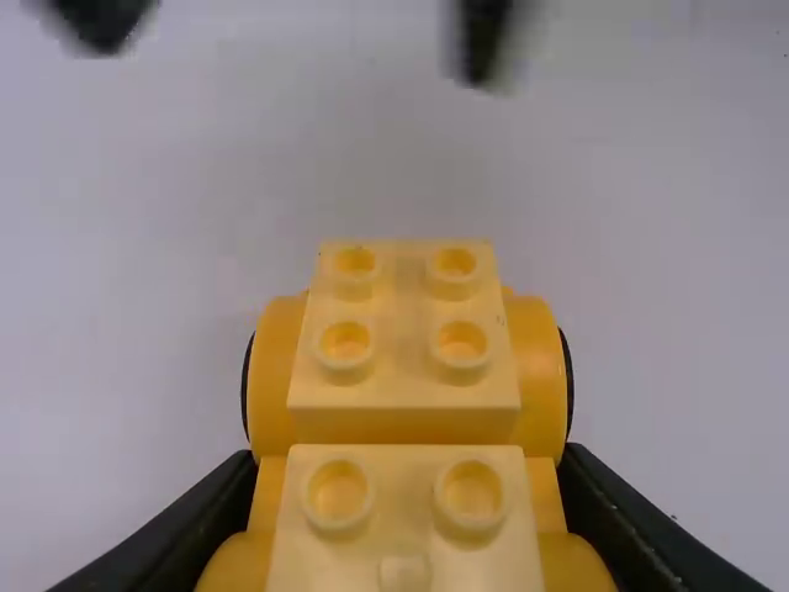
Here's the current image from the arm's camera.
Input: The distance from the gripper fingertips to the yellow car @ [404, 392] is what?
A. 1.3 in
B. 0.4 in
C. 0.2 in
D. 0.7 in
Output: A
